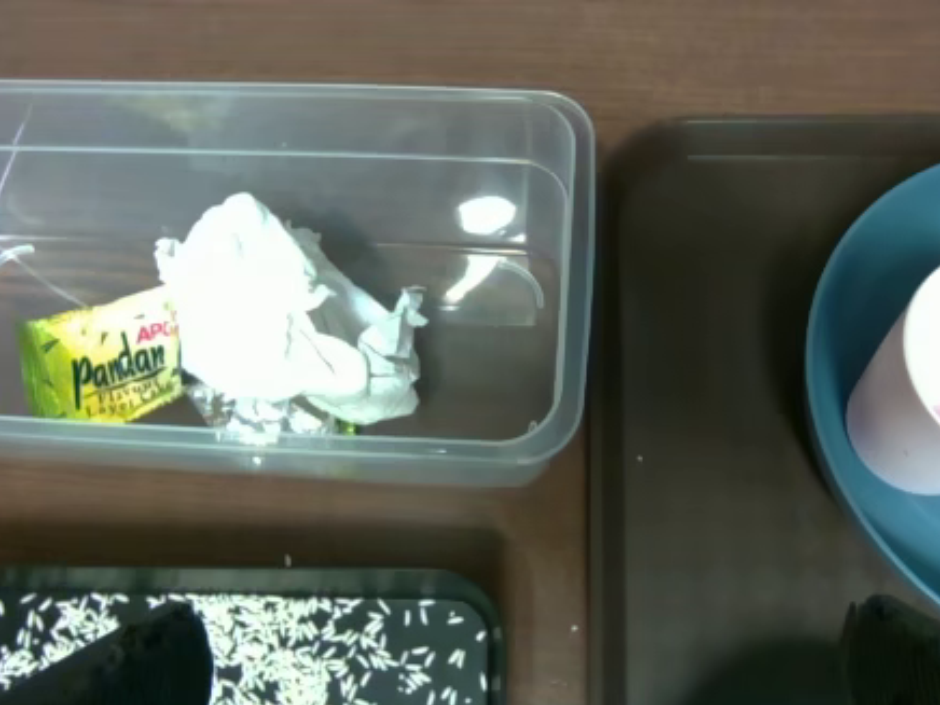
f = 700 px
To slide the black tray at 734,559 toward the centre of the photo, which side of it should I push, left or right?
right

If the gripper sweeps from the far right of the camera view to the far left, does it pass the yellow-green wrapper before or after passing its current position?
after

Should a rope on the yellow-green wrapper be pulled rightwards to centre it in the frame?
yes

